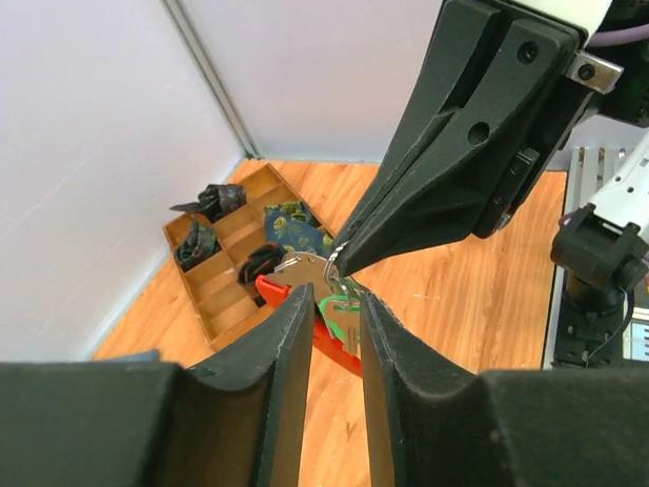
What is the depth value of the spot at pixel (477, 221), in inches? 8.3 in
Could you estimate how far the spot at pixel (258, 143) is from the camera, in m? 1.036 m
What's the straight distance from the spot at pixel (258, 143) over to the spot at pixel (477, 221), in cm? 89.3 cm
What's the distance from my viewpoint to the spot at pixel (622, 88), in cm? 24.4 cm
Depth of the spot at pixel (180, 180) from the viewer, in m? 0.896 m
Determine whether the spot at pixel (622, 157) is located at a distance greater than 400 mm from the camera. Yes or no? Yes
